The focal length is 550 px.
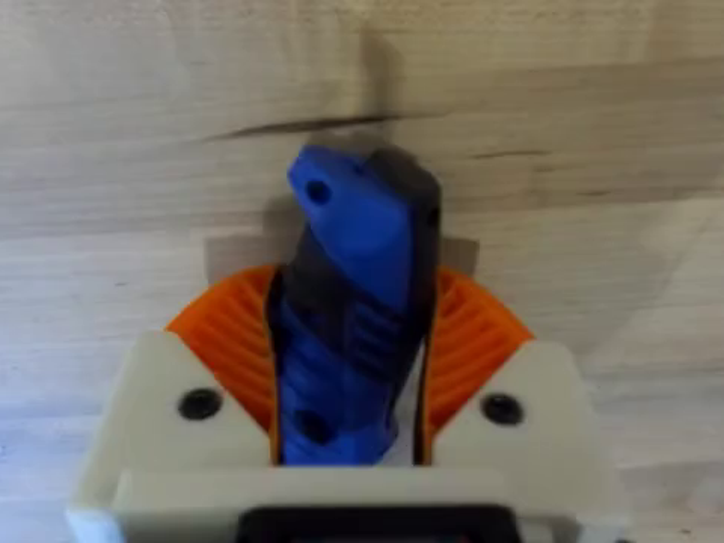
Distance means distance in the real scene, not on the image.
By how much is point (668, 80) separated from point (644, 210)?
0.045 m

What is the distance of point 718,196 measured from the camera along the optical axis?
0.199 meters

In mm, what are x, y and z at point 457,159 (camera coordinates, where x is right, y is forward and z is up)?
(32, 187, 38)

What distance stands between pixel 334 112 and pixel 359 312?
0.216 ft

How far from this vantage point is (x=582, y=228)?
20.3 centimetres

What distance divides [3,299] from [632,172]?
0.236 meters

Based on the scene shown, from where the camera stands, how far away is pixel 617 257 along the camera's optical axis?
209mm

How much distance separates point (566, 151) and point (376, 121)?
0.214 ft

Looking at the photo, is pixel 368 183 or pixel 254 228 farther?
pixel 254 228

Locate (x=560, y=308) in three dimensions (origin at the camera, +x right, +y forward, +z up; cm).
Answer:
(7.8, 22.0, -1.5)

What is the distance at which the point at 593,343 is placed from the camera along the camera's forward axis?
9.05 inches

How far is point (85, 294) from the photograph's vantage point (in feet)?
0.681

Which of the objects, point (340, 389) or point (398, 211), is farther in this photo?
point (340, 389)

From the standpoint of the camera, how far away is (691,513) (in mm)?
287

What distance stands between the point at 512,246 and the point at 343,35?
0.096 meters

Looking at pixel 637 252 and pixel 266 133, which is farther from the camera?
pixel 637 252

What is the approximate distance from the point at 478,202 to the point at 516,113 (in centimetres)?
3.2

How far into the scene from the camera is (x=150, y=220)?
19.4 centimetres

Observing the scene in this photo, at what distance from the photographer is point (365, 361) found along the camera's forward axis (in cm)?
18.9

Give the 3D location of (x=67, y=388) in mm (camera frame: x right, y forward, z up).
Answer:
(-125, 230, -50)

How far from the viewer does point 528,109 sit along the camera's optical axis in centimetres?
18.0
